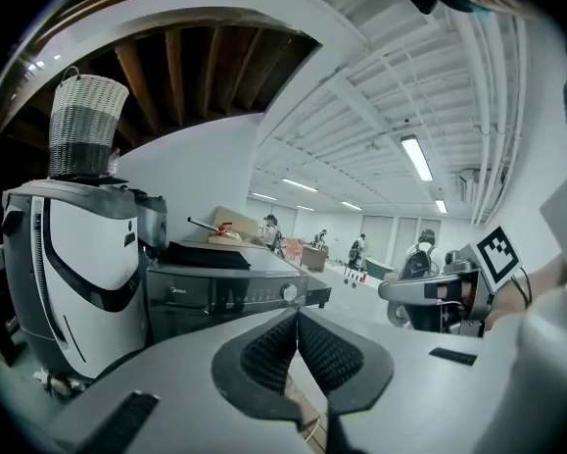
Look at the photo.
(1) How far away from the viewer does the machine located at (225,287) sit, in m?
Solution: 0.44 m
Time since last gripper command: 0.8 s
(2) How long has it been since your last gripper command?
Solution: It has been 0.8 s since the last gripper command.
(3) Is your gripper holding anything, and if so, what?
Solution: Nothing that can be clearly seen
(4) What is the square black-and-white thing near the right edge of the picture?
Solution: It is a printed fiducial marker, a black-and-white square pattern on a white panel.
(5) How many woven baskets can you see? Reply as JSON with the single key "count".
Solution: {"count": 1}
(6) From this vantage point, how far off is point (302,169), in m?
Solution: 3.70 m
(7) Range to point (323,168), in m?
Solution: 3.33 m
